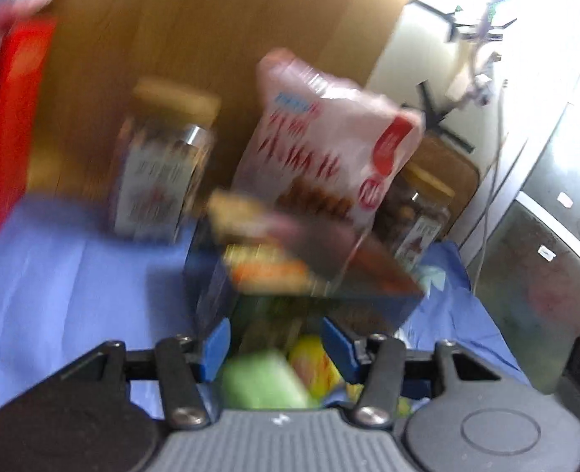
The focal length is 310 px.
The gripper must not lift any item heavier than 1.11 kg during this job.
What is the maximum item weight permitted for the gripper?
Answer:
1.11 kg
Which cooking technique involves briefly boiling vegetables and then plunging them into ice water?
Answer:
Blanching
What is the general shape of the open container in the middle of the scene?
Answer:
The open container is roughly rectangular, like a box.
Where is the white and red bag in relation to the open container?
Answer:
Behind the container
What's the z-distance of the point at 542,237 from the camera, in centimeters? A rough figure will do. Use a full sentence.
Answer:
The point at 542,237 sits 49 cm from the camera.
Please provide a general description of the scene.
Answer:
A blue surface holds a dark open container, jars with labels, a white and red bag, and some green and yellow items. Black gripper parts are visible along the bottom edge, and pale robotic equipment stands at the right. The background is brown, with a red object at the far left.
